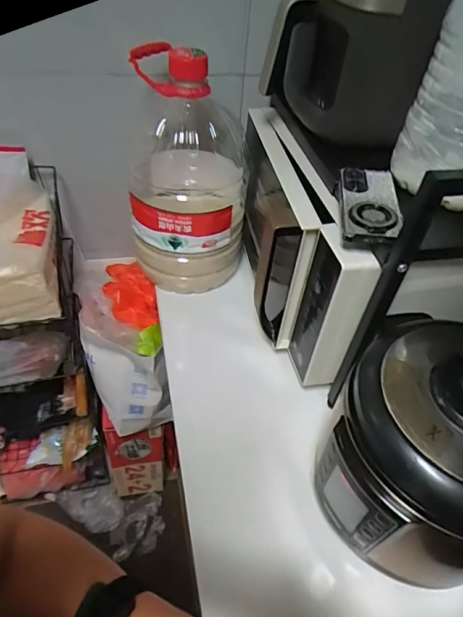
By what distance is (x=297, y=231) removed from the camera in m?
0.621

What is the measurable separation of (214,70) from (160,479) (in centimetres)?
107.3

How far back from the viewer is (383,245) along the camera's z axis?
54.5 centimetres

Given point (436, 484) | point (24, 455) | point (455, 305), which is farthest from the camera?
point (24, 455)

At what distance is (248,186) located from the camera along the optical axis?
2.780 ft

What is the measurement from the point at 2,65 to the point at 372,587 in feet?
3.156

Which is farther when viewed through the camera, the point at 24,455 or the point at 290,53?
the point at 24,455

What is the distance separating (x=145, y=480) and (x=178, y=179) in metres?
0.890

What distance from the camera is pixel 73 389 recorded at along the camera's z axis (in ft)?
3.604

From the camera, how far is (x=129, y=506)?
1.322 meters

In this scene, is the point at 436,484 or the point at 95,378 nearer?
the point at 436,484

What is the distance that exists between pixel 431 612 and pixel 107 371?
69.9cm

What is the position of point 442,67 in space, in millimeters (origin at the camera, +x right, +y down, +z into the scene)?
(255, -291, 529)

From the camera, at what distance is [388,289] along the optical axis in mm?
564

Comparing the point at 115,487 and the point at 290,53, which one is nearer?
the point at 290,53

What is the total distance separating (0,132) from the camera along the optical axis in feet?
3.039

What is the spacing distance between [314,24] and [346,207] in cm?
31.5

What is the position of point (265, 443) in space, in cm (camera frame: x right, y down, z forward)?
(5.9, 23.1, 75.3)

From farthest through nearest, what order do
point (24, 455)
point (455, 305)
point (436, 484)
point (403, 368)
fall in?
point (24, 455)
point (455, 305)
point (403, 368)
point (436, 484)

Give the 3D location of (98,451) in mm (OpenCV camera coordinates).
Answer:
(-361, 390, 1192)

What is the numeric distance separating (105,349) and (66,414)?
0.272 m

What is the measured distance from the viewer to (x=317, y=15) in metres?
0.651

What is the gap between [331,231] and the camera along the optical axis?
23.80 inches
